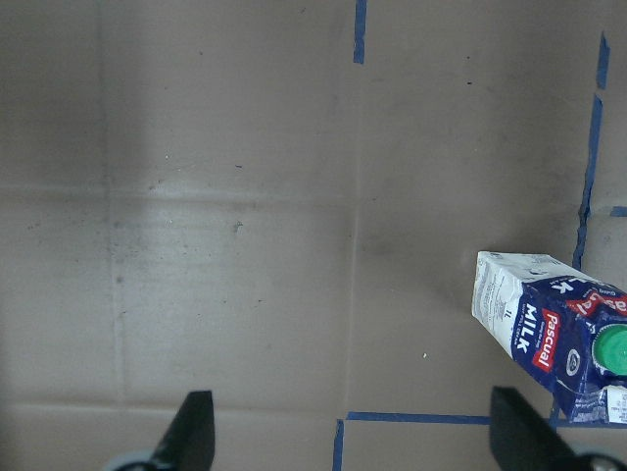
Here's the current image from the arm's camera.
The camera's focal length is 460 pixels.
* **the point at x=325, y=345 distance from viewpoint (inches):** 19.2
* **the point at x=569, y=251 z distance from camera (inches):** 18.4
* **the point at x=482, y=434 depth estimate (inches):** 19.9
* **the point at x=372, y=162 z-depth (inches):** 17.8
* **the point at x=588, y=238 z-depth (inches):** 18.3
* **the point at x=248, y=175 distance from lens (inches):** 18.0
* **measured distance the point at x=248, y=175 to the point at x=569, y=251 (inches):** 13.3
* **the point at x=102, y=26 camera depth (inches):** 17.0
